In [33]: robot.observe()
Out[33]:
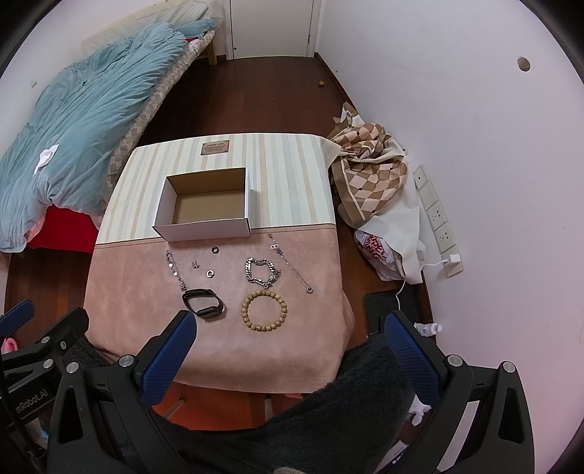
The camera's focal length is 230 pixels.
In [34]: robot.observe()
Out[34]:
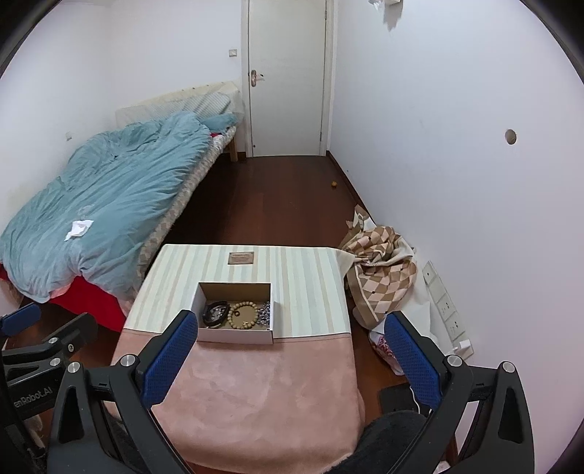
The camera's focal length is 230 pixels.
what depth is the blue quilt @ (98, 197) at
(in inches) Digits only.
29.1
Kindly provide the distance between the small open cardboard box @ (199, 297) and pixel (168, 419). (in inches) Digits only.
11.6
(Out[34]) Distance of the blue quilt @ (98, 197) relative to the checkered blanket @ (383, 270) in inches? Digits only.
52.8
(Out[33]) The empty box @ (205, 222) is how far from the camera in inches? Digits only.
14.6
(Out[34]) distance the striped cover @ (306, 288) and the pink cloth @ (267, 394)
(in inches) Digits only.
11.2
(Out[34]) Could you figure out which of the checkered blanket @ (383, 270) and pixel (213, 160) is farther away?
pixel (213, 160)
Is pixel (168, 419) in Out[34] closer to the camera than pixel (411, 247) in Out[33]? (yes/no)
yes
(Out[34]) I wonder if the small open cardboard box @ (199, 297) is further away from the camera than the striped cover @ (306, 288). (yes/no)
no
